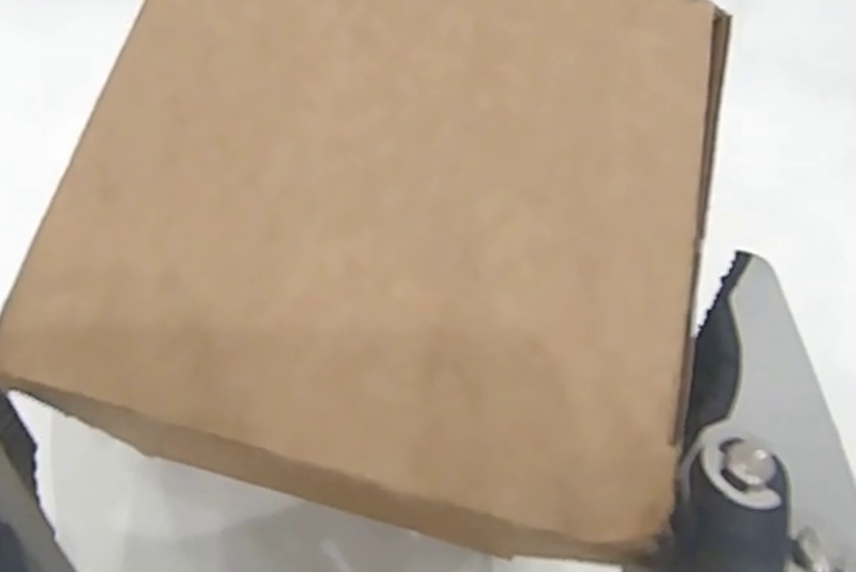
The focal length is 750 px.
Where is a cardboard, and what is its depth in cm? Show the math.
Position in the image: (368, 237)
Edge pixels: (107, 82), (696, 254)
Span in the image = √((696 - 107)² + (254 - 82)²) = 614 px
Real span ≈ 8.1 cm
Distance = focal length · real span / span in the image = 750 · 8.1 / 614 = 9.9 cm
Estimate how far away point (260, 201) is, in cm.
9.4
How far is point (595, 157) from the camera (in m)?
0.10
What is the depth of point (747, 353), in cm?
9.7
